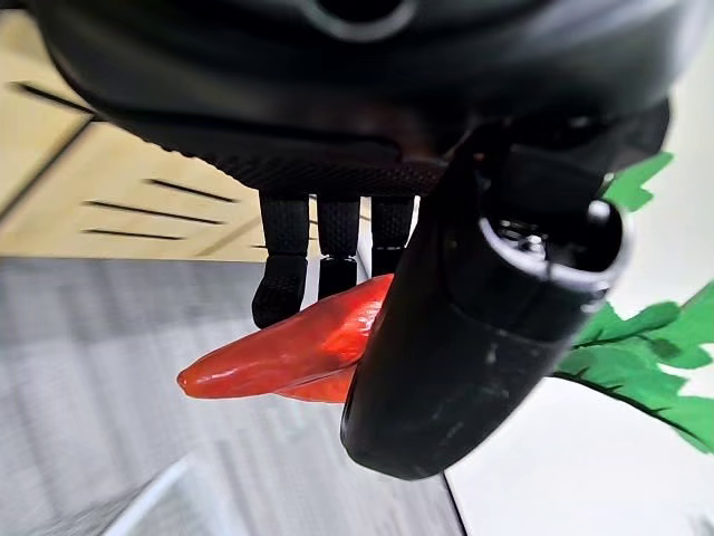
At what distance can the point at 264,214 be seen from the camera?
0.437 ft

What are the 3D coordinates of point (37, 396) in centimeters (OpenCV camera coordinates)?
(-57.0, 19.7, 57.5)

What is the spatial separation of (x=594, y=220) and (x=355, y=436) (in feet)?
0.236

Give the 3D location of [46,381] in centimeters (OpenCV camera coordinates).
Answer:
(-57.0, 17.5, 59.3)

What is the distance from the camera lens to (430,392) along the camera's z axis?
0.228 feet

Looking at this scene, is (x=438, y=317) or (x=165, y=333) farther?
(x=165, y=333)

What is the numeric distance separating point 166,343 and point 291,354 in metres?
0.840

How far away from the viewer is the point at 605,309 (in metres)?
0.138

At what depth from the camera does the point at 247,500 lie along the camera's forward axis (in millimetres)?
842

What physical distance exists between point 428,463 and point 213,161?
8.4 centimetres

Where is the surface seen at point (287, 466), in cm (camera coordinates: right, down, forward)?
(-25.1, 54.2, 100.2)

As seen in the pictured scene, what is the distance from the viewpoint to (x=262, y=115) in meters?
0.050

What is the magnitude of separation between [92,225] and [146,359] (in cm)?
32.7

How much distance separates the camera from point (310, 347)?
0.117m

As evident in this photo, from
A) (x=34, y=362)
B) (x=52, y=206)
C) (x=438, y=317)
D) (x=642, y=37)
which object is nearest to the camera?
(x=642, y=37)

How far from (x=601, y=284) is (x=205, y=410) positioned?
948 mm

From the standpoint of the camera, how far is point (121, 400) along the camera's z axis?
68.1 cm

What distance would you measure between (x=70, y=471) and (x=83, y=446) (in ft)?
0.138

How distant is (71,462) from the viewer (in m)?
0.584

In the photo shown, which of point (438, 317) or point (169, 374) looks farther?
point (169, 374)

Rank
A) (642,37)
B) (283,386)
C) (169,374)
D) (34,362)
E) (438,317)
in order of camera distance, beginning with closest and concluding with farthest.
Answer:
1. (642,37)
2. (438,317)
3. (283,386)
4. (34,362)
5. (169,374)

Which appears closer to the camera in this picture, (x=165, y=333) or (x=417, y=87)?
(x=417, y=87)

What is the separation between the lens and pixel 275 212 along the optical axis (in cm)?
13.2
